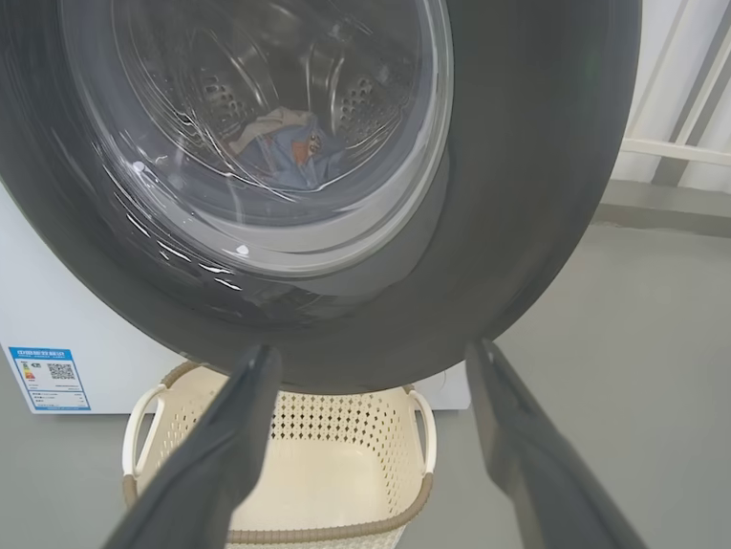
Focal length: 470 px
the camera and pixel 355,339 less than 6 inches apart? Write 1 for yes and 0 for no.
0

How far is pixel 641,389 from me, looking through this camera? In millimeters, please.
I'd say 747 millimeters.

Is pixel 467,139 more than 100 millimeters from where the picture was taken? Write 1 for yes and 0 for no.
1

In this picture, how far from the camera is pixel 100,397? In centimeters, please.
It's about 56.5 centimeters away.

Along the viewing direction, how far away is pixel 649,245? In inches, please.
About 47.8 inches from the camera.

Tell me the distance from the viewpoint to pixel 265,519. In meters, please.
It's roughly 0.519 meters from the lens.

